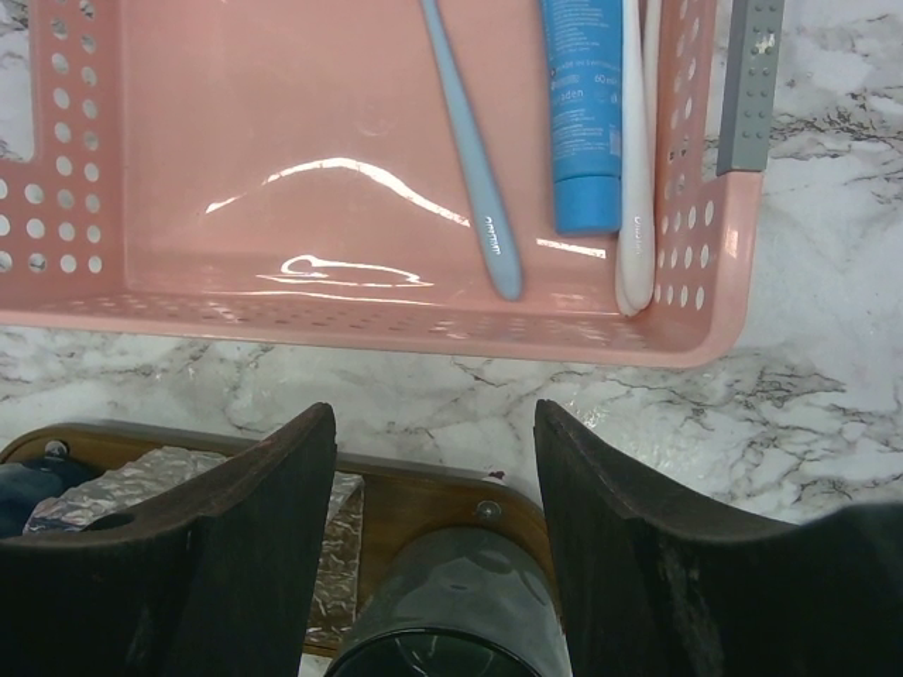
Estimate how much forward motion is left before the fingertips draw even with the light-blue toothbrush. I need it in mm. Use a full sentence.
In the pointing direction, the distance still to close between the jaws and the light-blue toothbrush is 127 mm.
Relative to the hand, does the blue tube at pixel (x=584, y=28) fall on the left or right? Use a full sentence.
Aligning the TCP with the blue tube at pixel (x=584, y=28) requires a shift to the right.
From the wrist camera view, how far is the pink basket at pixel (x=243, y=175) from the fingertips, in mm? Use a full sentence.
The straight-line distance between the gripper tips and the pink basket is 193 mm.
Is the light-blue toothbrush to the gripper's left or to its right? Use a full sentence.
To bring the tool in line with the light-blue toothbrush, nudge it right.
